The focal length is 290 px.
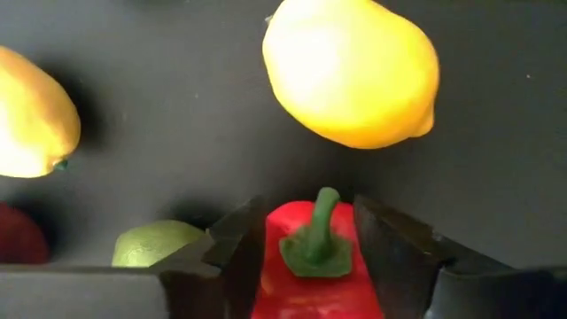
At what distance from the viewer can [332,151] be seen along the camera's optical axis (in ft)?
0.448

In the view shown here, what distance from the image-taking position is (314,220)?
100 mm

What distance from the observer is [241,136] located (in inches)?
5.49

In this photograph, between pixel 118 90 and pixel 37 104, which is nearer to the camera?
pixel 37 104

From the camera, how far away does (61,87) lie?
0.130 m

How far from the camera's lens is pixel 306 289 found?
9.3 cm

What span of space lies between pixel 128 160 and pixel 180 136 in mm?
33

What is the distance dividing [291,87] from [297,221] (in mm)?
49

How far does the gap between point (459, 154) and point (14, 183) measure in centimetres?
23.5

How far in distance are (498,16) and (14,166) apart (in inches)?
8.15

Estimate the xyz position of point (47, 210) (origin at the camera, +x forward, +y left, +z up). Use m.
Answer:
(0.163, 0.137, -0.028)

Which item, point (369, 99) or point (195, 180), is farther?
point (195, 180)

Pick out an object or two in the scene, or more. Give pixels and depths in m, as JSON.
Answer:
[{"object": "green stem", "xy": [316, 239], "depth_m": 0.097}, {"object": "lemon", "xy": [349, 72], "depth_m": 0.086}, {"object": "lime", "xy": [156, 246], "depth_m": 0.120}]

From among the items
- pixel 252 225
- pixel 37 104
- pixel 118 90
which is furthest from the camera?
pixel 118 90

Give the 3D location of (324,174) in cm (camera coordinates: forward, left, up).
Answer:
(14.0, -1.9, -0.6)

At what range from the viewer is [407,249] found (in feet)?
0.228

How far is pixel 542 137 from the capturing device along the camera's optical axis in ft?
0.411

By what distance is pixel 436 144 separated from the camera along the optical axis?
131mm
